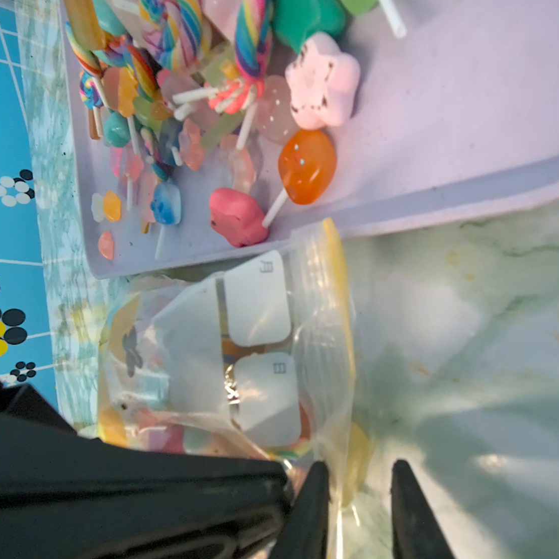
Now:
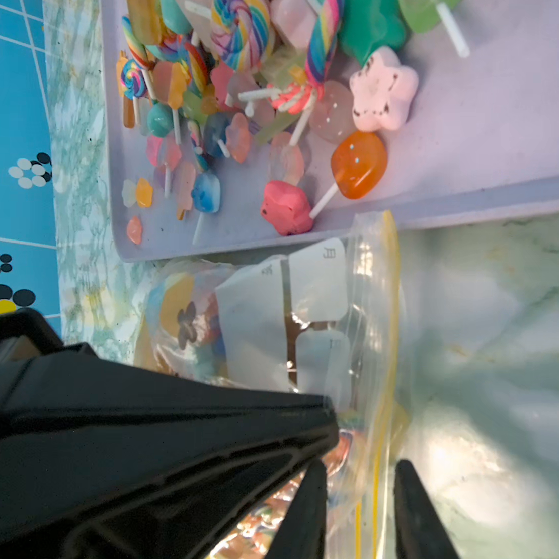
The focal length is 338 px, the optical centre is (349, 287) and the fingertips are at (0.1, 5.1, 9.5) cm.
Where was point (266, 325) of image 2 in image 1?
[206, 350]
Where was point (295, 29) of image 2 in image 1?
[227, 21]
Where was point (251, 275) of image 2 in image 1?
[191, 296]
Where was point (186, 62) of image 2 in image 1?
[131, 66]
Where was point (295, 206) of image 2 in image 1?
[243, 215]
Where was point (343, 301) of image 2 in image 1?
[285, 320]
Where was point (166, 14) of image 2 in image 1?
[99, 14]
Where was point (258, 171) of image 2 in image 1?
[213, 179]
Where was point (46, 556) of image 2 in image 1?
out of view
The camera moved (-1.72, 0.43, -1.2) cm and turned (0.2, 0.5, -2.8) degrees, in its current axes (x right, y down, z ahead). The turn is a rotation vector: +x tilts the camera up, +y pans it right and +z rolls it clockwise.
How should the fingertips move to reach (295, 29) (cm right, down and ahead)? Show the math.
Match in image 1: (227, 21)
Lens distortion: small
Without the rotation = (227, 21) rotated by (-0.2, -0.5, 2.8) degrees = (237, 16)
Shift in x = 237 - 295 = -58 px
Pixels from centre = 237 - 349 = -112 px
Depth = (focal length × move right - pixels from centre × move ahead) / shift = (338 × (-1.72) - (-112) × (-1.2)) / (-58) = (-581.36 - 134.4) / (-58) = -715.76 / (-58) = 12.3 cm
Right of the camera ≈ -2.0 cm
Down from the camera ≈ -8.8 cm
From the fingertips = (right, down, depth) - fingertips = (-2.0, -8.8, 12.3) - (0.1, 5.1, 9.5) = (-2.1, -13.9, 2.8) cm
Would the fingertips close on that exact spot? no
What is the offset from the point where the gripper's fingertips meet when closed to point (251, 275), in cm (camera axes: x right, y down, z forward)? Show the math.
Match in image 1: (191, 296)
Lens distortion: small
Without the rotation = (191, 296) rotated by (-0.2, -0.5, 2.8) degrees = (187, 289)
Shift in x = 187 - 251 = -64 px
Pixels from centre = 187 - 349 = -162 px
Depth = (focal length × move right - pixels from centre × move ahead) / shift = (338 × (-1.72) - (-162) × (-1.2)) / (-64) = (-581.36 - 194.4) / (-64) = -775.76 / (-64) = 12.1 cm
Right of the camera = (x - centre x) × depth / focal length = (251 - 349) × 12.1 / 338 = -3.5 cm
Down from the camera = (y - centre y) × depth / focal length = (275 - 287) × 12.1 / 338 = -0.4 cm
From the fingertips = (right, down, depth) - fingertips = (-3.5, -0.4, 12.1) - (0.1, 5.1, 9.5) = (-3.6, -5.5, 2.6) cm
Would the fingertips close on that exact spot? no
